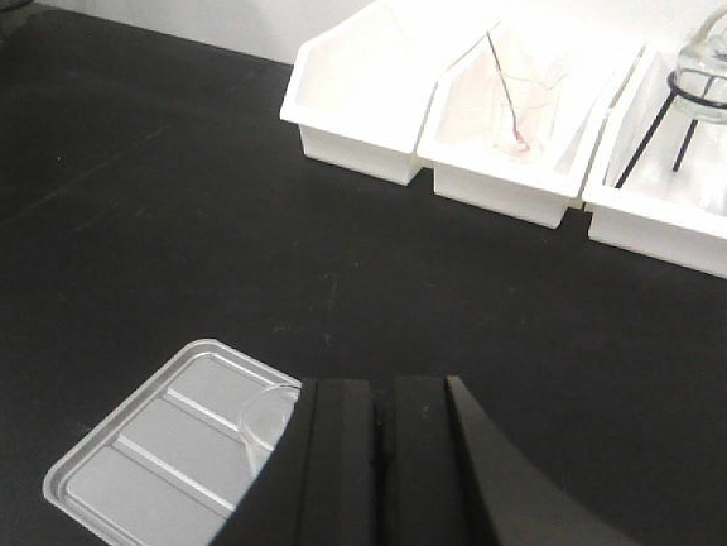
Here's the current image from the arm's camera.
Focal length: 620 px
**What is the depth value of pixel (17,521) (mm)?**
374 millimetres

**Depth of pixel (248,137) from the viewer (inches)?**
28.6 inches

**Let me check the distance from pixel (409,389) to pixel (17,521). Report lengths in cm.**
36.2 centimetres

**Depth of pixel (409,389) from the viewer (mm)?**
107 millimetres

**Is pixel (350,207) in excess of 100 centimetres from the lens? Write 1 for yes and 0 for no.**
0

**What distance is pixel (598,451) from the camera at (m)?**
0.407 metres

